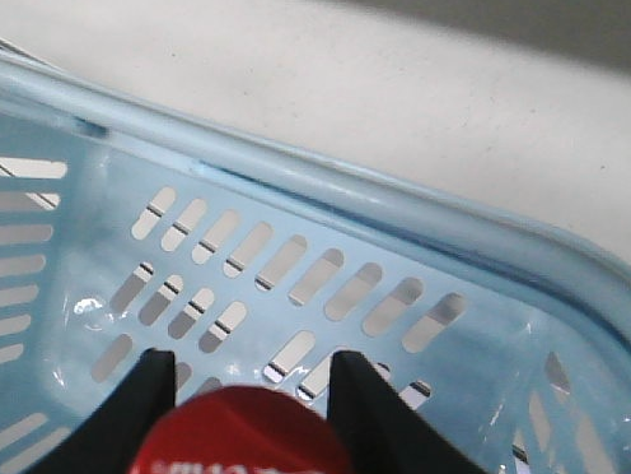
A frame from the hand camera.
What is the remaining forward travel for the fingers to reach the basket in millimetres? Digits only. 212
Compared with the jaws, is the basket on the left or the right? left
